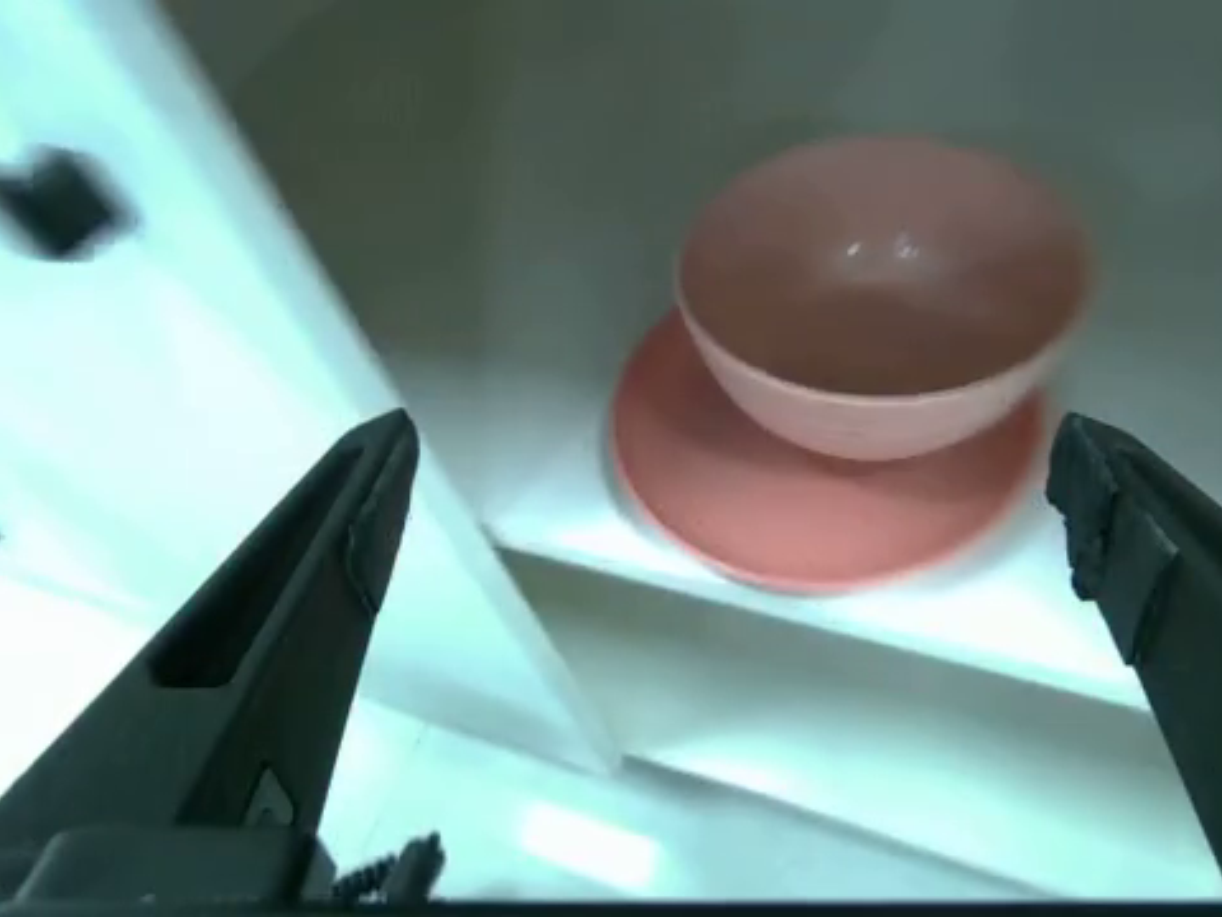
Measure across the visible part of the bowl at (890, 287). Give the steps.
Actual size ~ 13.5 cm
Endpoints: (714, 376), (1060, 202)
Size in pixels = sqrt((1060 - 714)**2 + (376 - 202)**2) = 387 px
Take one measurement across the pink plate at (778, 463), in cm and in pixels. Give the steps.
Actual size ~ 14.7 cm
Endpoints: (615, 426), (1002, 514)
Size in pixels = sqrt((1002 - 615)**2 + (514 - 426)**2) = 397 px
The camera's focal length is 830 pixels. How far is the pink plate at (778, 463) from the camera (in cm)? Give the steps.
Depth = focal length * actual size / size in pixels = 830 * 14.7 / 397 = 30.7 cm
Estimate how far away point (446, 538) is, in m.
0.310
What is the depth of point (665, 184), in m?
0.421
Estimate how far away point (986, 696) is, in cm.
51.6
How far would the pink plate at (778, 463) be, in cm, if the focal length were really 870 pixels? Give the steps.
Depth = focal length * actual size / size in pixels = 870 * 14.7 / 397 = 32.2 cm
